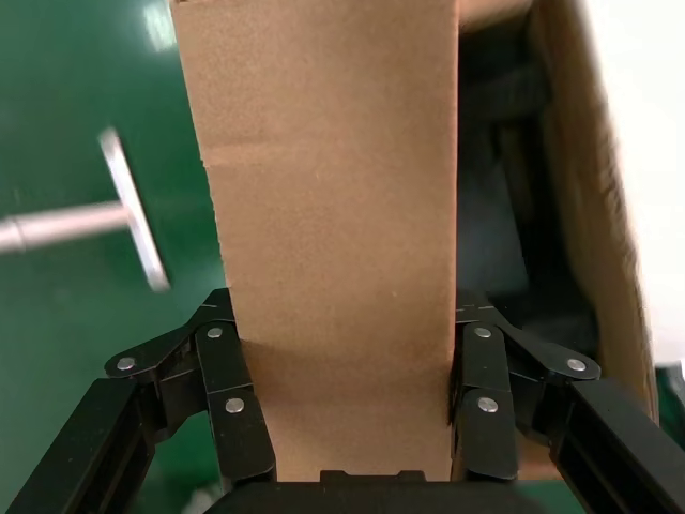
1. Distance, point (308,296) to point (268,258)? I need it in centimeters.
1.4 cm
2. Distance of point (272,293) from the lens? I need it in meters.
0.118 m
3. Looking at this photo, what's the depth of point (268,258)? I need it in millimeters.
115 mm
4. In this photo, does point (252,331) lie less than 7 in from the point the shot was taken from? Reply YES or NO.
YES
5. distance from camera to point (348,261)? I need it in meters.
0.114 m
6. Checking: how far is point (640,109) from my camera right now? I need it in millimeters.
477 mm
